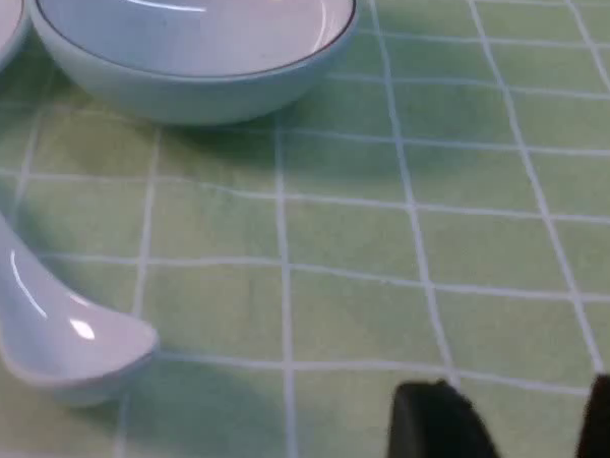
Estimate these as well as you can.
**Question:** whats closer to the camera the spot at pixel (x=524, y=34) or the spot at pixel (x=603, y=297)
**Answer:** spot at pixel (x=603, y=297)

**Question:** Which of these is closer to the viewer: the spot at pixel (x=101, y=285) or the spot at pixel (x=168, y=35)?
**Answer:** spot at pixel (x=101, y=285)

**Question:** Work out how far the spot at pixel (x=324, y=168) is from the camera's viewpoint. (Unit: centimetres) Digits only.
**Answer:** 36.2

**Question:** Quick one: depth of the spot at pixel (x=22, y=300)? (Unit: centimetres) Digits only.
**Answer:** 28.5

